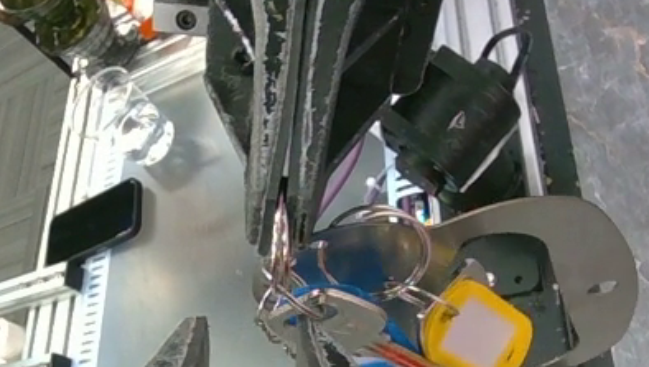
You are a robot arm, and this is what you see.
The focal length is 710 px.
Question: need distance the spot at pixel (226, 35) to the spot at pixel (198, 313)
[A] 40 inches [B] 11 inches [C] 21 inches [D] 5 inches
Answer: C

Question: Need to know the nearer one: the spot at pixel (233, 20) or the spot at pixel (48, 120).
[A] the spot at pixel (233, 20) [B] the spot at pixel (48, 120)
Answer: A

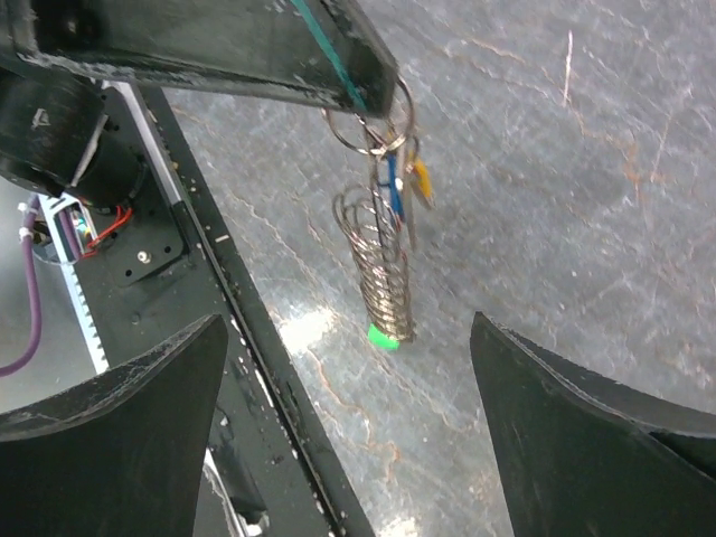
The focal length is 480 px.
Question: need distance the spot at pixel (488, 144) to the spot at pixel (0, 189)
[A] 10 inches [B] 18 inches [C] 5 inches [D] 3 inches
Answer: B

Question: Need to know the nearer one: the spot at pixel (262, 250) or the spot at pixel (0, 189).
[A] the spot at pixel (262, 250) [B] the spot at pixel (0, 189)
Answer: A

